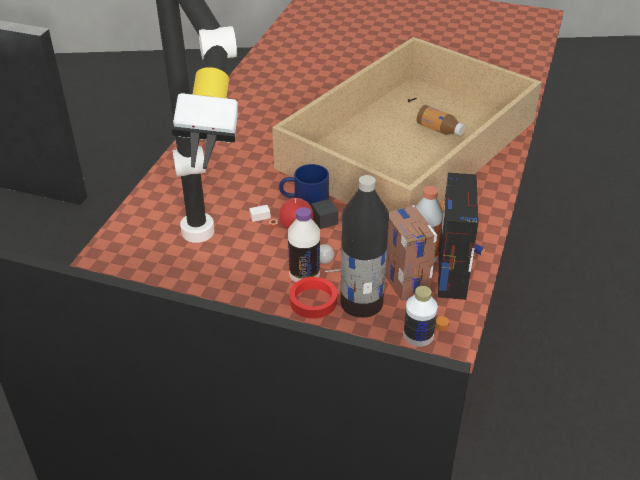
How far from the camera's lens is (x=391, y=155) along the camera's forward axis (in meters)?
2.104

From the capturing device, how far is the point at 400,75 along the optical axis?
2.351 meters

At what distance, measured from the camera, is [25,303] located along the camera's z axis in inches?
57.37

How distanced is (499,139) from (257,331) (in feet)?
3.400

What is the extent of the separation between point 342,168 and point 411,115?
1.418ft

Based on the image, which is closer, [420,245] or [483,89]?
[420,245]

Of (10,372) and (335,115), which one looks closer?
(10,372)

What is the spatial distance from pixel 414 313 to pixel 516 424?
1004 millimetres

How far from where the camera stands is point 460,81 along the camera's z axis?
230.3cm

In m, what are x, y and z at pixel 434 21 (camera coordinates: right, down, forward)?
(0.370, -0.706, 2.686)

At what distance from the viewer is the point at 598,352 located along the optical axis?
261.2cm

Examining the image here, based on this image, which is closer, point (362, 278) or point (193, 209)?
point (362, 278)

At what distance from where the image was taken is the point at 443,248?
1651mm

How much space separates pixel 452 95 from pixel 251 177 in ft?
2.169

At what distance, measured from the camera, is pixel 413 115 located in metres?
2.248

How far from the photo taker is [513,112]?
82.08 inches

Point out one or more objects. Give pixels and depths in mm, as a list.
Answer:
- box (457, 235): 1605 mm

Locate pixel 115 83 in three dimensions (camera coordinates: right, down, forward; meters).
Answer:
(-0.956, -0.732, 3.888)
